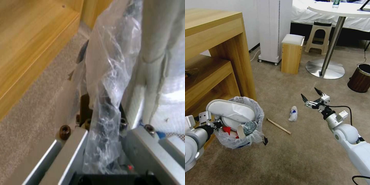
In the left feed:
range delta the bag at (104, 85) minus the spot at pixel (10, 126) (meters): -0.32
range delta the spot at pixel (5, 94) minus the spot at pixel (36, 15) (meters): -0.13
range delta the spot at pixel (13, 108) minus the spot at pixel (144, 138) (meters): 0.36
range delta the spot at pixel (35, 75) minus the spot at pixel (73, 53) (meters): -0.12
